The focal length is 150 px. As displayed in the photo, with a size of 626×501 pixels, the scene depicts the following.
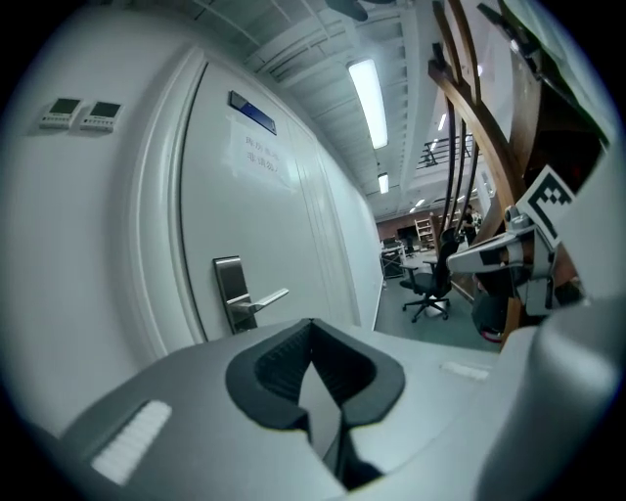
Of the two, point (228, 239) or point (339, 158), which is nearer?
point (228, 239)

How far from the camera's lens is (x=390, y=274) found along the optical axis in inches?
127.44

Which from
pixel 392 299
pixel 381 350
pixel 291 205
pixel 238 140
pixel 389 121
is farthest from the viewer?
pixel 392 299

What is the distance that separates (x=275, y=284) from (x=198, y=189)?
0.327 meters

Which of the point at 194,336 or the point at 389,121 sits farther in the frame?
the point at 389,121

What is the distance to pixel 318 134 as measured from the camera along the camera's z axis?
1.278 metres

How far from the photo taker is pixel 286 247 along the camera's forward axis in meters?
0.517

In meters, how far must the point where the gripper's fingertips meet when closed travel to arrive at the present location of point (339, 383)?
0.048

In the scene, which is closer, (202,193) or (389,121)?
(202,193)

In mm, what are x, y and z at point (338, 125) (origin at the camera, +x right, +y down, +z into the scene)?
(315, -1480, 1419)

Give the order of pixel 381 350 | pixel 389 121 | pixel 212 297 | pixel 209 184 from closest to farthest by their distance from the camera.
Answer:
1. pixel 381 350
2. pixel 212 297
3. pixel 209 184
4. pixel 389 121

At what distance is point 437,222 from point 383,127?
1.614 m

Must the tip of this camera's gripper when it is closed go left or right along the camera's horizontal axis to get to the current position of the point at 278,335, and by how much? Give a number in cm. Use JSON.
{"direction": "left", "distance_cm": 2.8}

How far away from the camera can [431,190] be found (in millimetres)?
3013

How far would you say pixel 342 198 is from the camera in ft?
4.545

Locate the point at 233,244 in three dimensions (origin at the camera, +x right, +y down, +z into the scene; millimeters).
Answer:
(-195, -18, 340)

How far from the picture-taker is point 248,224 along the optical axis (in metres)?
0.394

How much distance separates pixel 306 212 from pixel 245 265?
1.413 feet

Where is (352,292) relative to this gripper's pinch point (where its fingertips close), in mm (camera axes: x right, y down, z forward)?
(275, 232, 884)

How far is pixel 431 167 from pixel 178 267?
4.375 m

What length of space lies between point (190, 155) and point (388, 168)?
3.290 meters

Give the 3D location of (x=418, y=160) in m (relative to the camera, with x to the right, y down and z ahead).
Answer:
(1.810, -1.546, 1.976)

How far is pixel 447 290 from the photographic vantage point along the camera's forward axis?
1276 mm

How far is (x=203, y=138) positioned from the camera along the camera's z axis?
0.947 ft

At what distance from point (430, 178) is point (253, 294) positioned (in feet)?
13.635

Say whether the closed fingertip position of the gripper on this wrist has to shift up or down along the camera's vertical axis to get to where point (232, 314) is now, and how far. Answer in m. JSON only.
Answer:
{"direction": "down", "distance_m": 0.087}

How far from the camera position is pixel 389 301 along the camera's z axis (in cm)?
214.3
